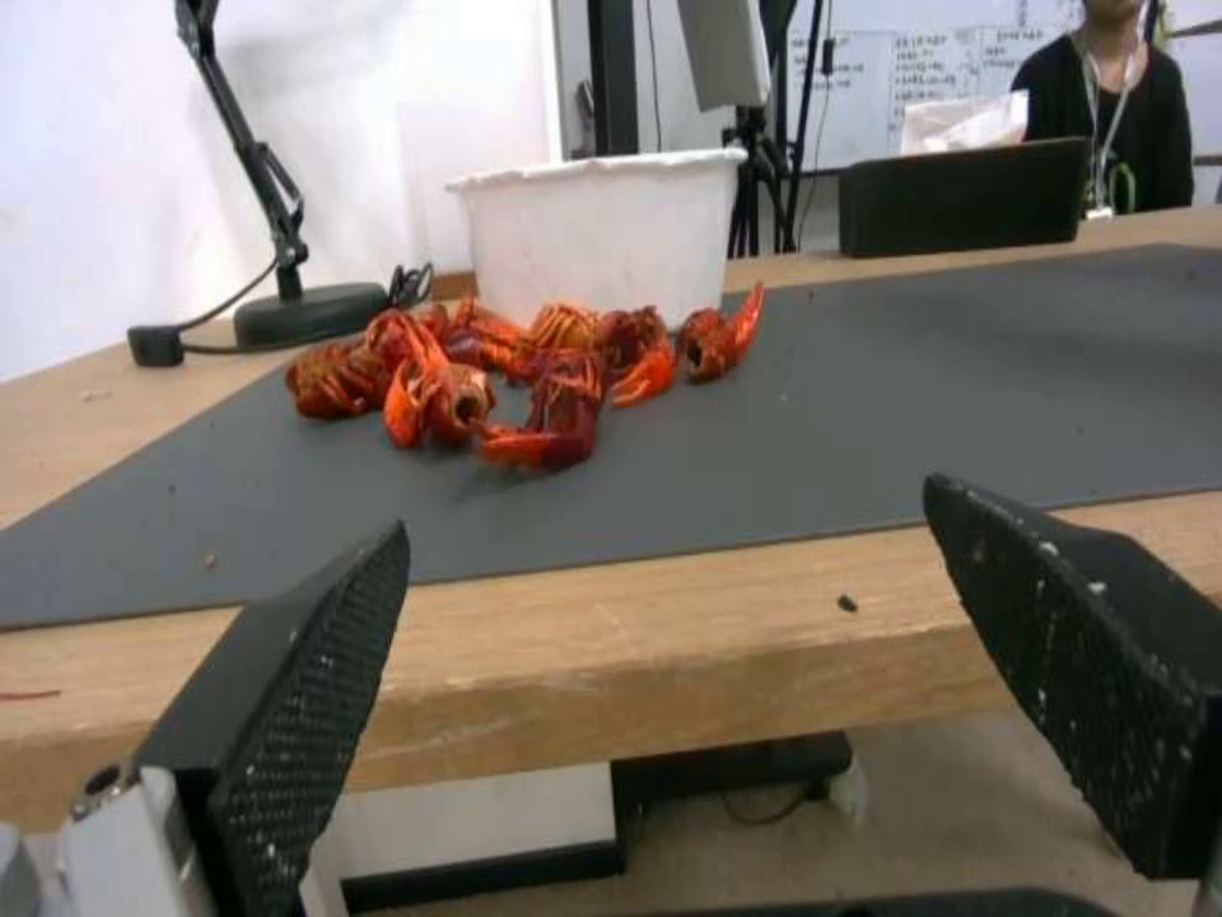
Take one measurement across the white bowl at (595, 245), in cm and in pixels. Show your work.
Physical size ≈ 17.7 cm
Edge pixels: (474, 255), (726, 235)
Size in pixels = √((726 − 474)² + (255 − 235)²) = 253 px
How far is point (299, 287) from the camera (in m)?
0.615
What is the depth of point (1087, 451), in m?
0.216
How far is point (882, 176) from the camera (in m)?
0.656
